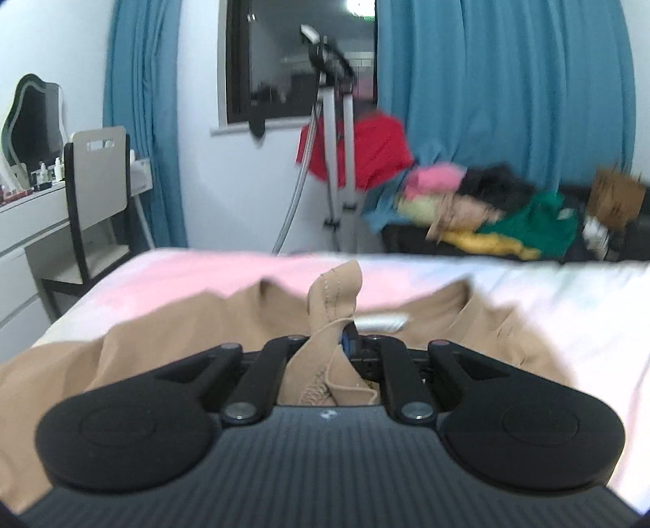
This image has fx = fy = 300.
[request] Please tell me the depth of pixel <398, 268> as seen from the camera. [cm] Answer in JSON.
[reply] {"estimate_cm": 37.1}
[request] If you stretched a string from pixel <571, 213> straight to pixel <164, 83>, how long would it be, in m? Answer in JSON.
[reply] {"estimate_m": 1.861}
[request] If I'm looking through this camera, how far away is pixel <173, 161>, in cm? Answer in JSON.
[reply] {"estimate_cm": 138.2}
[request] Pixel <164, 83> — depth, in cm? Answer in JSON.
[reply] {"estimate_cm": 119.3}
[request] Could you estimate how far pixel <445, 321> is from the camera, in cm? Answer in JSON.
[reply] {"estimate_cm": 23.5}
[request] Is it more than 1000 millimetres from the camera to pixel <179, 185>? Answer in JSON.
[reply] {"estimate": true}
